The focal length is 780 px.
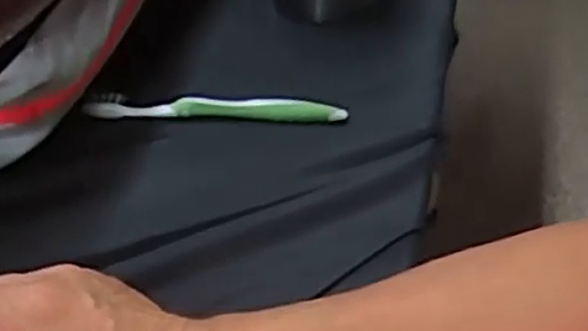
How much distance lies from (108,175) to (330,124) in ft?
0.519

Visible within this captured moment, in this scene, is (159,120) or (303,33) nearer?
(159,120)

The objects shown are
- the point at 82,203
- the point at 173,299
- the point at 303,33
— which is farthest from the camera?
the point at 303,33

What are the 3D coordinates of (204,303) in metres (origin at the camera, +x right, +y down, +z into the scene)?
(-0.050, 0.077, 0.428)

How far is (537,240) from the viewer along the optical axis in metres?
0.347

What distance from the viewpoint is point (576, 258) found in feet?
1.088

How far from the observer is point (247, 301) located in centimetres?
42.7

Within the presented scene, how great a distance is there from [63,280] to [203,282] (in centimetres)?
11.6

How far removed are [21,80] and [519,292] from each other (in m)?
0.310

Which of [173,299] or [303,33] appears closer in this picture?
[173,299]

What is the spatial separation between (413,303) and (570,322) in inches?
2.47

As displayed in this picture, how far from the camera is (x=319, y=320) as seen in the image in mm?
337

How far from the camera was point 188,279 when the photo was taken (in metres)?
0.433

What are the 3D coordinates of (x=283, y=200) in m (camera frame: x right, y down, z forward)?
(-0.007, 0.022, 0.481)

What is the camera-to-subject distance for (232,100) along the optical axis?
1.794 feet

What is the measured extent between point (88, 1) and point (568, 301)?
1.171 feet

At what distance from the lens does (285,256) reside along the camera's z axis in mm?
444

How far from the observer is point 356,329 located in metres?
0.332

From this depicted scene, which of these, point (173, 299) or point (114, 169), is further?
point (114, 169)

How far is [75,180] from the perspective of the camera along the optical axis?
0.514m

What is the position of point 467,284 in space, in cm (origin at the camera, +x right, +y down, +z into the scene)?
(7.4, 5.1, 33.8)

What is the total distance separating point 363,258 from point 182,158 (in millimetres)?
151

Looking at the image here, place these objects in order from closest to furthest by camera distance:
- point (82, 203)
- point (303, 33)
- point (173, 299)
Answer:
point (173, 299), point (82, 203), point (303, 33)
